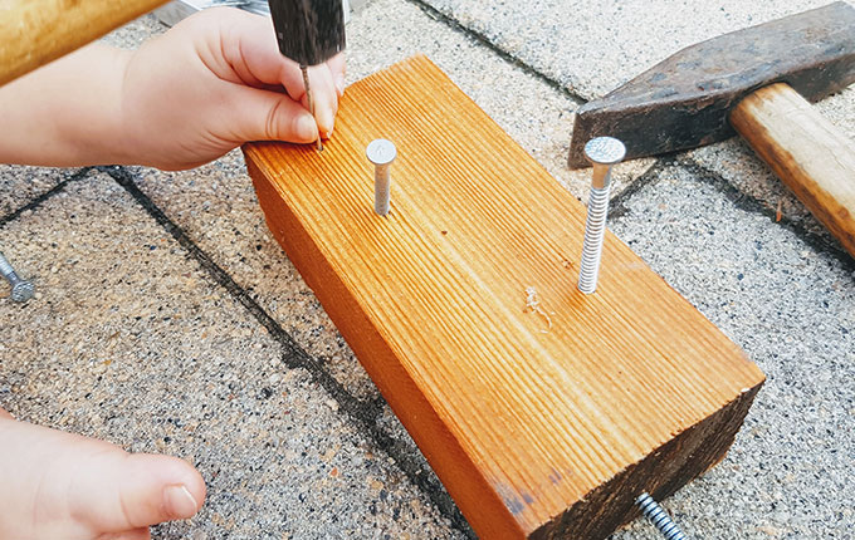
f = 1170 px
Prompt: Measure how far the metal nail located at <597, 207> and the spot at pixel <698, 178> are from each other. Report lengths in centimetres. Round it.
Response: 17

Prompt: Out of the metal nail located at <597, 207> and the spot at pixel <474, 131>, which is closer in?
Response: metal nail located at <597, 207>

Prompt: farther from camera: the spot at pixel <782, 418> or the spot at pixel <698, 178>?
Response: spot at pixel <698, 178>

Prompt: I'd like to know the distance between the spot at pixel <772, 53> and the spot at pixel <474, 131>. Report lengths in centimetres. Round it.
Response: 16

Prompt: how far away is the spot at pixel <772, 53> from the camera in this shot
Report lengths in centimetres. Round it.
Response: 54

